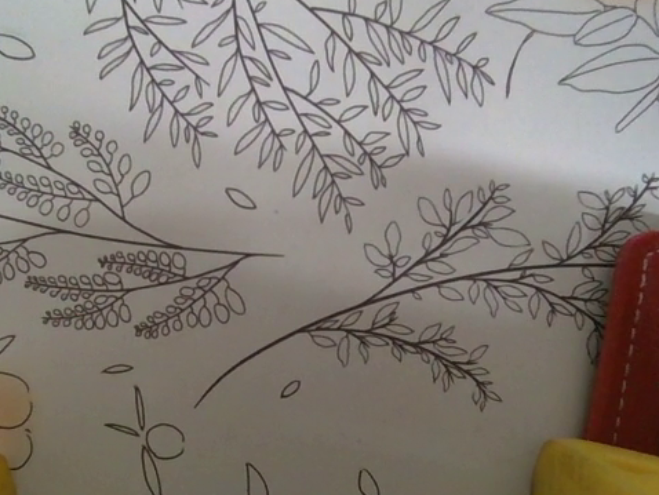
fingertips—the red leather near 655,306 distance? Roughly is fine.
about 7 cm

